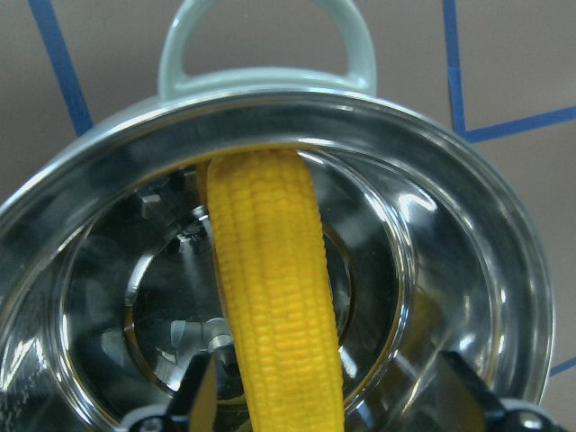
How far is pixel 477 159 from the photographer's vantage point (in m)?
0.15

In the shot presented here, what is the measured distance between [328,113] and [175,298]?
0.15m

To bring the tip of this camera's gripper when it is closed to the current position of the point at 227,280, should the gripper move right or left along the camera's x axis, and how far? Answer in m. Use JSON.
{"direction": "left", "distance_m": 0.039}

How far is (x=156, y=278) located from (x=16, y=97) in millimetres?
120

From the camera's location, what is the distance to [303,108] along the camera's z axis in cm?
13.0

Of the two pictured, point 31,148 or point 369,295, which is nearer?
point 31,148

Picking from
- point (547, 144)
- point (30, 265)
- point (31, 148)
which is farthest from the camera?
point (547, 144)

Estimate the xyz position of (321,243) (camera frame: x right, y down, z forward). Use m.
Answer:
(0.013, 0.012, 0.176)

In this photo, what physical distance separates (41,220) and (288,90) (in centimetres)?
8.1

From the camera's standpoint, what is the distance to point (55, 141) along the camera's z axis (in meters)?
0.23

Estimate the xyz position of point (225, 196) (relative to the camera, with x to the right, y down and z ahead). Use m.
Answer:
(-0.026, -0.007, 0.161)

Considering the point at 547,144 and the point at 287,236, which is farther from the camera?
the point at 547,144

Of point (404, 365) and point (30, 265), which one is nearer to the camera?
point (30, 265)

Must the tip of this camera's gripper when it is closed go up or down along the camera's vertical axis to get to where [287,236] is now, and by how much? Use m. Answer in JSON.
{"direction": "up", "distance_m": 0.050}

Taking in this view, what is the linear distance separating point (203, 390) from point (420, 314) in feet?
0.50

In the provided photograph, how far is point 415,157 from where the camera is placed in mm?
148

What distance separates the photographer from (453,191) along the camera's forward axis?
15.9cm

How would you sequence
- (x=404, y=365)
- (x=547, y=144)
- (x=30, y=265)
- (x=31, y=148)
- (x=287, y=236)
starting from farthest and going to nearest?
(x=547, y=144)
(x=404, y=365)
(x=31, y=148)
(x=287, y=236)
(x=30, y=265)

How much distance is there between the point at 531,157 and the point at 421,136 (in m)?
0.23

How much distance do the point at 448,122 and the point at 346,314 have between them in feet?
0.49

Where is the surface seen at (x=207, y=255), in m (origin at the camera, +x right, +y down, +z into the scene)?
(-0.046, 0.022, 0.227)

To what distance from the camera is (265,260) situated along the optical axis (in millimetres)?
166

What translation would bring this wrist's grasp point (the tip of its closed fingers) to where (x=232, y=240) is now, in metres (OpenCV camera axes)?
(-0.035, -0.048, 0.005)

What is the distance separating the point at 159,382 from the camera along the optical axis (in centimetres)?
24.0

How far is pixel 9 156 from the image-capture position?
8.78 inches

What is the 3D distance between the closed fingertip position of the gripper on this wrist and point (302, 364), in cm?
2.0

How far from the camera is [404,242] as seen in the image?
0.23 metres
